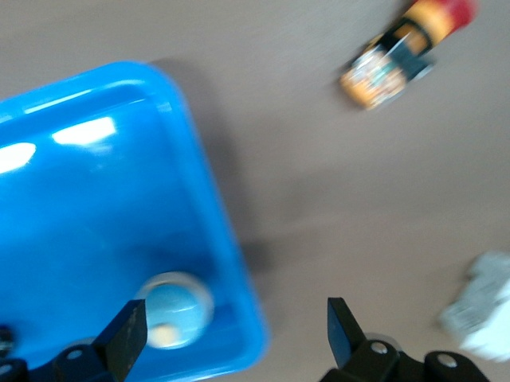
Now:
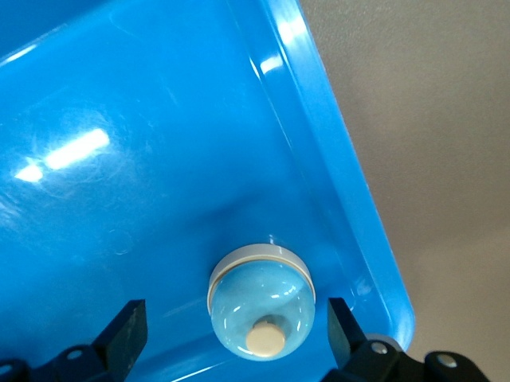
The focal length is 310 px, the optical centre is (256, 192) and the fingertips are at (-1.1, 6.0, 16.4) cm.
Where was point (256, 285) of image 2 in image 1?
[166, 300]
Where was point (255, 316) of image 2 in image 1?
[162, 320]
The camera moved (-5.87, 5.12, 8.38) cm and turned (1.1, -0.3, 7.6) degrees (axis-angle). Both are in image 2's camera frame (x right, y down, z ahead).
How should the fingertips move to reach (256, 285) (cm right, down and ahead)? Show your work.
In image 1: (166, 300)
Lens distortion: small
With the camera's turn undone = (166, 300) rotated by (-1.1, 0.3, -7.6) degrees = (183, 317)
Parallax in x = 183 - 256 = -73 px
Pixels from centre = 183 - 256 = -73 px
Depth = (focal length * move right - pixels from centre * move ahead) / parallax = (310 * (-5.87) - (-73) * 8.38) / (-73) = (-1819.7 - (-611.74)) / (-73) = -1207.96 / (-73) = 16.5 cm
Right of the camera = (x - centre x) * depth / focal length = (256 - 256) * 16.5 / 310 = 0.0 cm
Down from the camera = (y - centre y) * depth / focal length = (285 - 192) * 16.5 / 310 = 5.0 cm
From the fingertips = (right, down, depth) - fingertips = (0.0, 5.0, 16.5) - (-1.1, 6.0, 16.4) = (1.1, -1.0, 0.1) cm
Between the fingers? yes
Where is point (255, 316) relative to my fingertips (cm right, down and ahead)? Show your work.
In image 1: (162, 320)
Lens distortion: small
With the camera's turn undone = (162, 320) rotated by (-1.1, 0.3, -7.6) degrees = (181, 338)
Parallax in x = 181 - 255 = -74 px
Pixels from centre = 181 - 256 = -75 px
Depth = (focal length * move right - pixels from centre * move ahead) / parallax = (310 * (-5.87) - (-75) * 8.38) / (-74) = (-1819.7 - (-628.5)) / (-74) = -1191.2 / (-74) = 16.1 cm
Right of the camera = (x - centre x) * depth / focal length = (255 - 256) * 16.1 / 310 = -0.1 cm
Down from the camera = (y - centre y) * depth / focal length = (316 - 192) * 16.1 / 310 = 6.4 cm
From the fingertips = (right, down, depth) - fingertips = (-0.1, 6.4, 16.1) - (-1.1, 6.0, 16.4) = (1.0, 0.4, -0.3) cm
Between the fingers? yes
